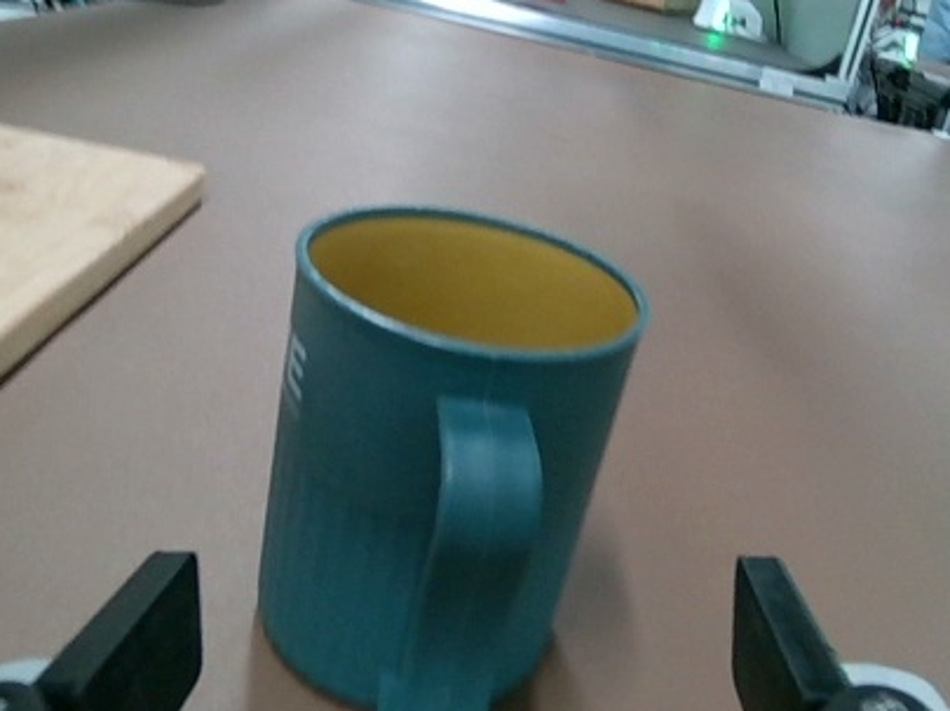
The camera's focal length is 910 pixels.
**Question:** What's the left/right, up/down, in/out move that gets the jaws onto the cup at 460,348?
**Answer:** Left: 0.2 centimeters / up: 4.0 centimeters / forward: 0.8 centimeters.

